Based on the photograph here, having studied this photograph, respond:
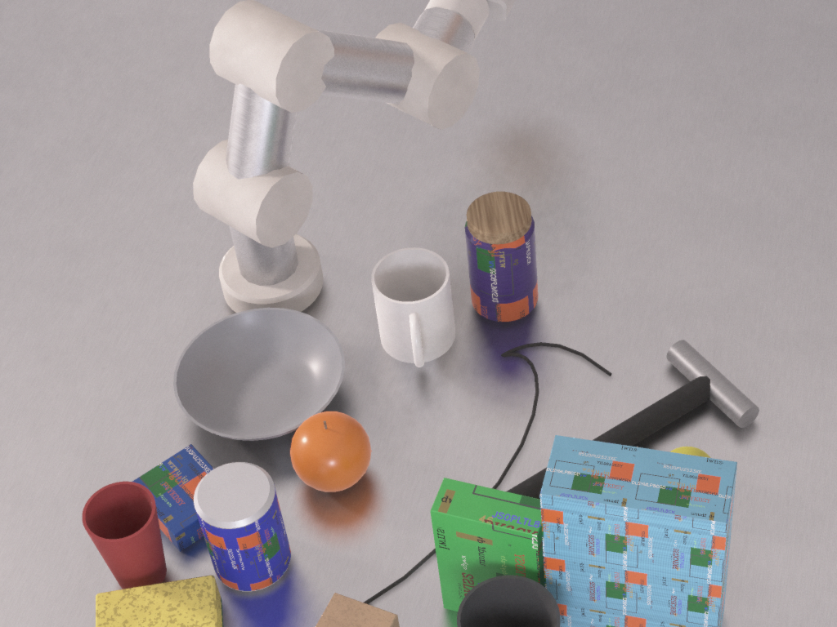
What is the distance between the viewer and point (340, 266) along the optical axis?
1.828m

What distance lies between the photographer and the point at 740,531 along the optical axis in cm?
154.7

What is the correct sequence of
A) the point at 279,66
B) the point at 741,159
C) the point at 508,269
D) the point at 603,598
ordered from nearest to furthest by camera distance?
the point at 603,598, the point at 279,66, the point at 508,269, the point at 741,159

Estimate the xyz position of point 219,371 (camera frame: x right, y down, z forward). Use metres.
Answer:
(-0.208, 0.060, 1.726)

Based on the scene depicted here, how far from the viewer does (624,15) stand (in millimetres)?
2085

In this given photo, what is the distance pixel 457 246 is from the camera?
1834 mm

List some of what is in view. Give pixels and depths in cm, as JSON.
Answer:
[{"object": "box", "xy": [484, 537], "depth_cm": 140.8}]

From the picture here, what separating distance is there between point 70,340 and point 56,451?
0.151 m

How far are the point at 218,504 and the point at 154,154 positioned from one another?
63.3 cm

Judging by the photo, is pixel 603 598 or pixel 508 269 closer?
pixel 603 598

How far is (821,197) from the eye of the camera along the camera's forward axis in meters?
1.835

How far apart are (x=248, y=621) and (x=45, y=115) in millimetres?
807

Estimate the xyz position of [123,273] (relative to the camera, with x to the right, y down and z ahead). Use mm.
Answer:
(-330, -44, 1850)

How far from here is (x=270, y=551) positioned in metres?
1.516

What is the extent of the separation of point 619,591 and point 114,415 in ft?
1.939

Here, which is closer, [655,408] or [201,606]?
[201,606]

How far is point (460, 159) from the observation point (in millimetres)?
1930

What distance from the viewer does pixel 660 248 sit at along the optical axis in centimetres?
180.4
